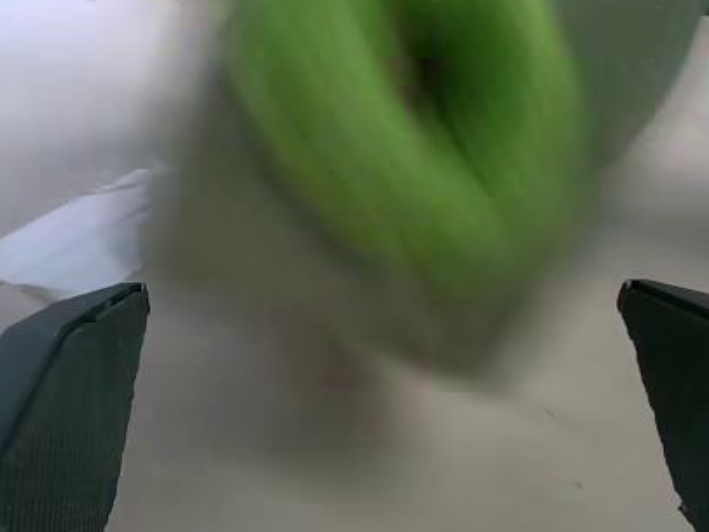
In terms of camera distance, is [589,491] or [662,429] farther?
[589,491]

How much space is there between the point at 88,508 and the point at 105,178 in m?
0.24

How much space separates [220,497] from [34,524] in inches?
4.15

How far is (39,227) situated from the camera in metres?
0.26

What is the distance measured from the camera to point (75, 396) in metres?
0.07

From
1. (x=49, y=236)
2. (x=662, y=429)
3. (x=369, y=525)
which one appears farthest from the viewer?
(x=49, y=236)

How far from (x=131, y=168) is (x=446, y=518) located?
0.21 m

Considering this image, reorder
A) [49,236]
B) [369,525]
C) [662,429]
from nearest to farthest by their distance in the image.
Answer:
[662,429]
[369,525]
[49,236]

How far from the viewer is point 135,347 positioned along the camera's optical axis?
0.09m

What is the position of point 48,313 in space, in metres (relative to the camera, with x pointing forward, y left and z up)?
(0.080, 0.037, -0.006)

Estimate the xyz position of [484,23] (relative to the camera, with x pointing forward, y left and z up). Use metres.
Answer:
(0.096, -0.018, 0.034)

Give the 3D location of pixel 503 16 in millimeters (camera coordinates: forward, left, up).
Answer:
(96, -21, 35)

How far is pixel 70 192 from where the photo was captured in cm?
28.1

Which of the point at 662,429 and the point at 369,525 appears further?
the point at 369,525

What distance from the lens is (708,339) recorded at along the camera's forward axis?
83mm

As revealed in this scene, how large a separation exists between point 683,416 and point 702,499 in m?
0.01

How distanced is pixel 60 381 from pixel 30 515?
14 mm

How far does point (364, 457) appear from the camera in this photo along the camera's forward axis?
0.582 feet

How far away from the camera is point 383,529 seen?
16.1 cm

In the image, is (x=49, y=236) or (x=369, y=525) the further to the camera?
(x=49, y=236)

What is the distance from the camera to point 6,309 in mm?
225

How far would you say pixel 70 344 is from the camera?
2.88 inches
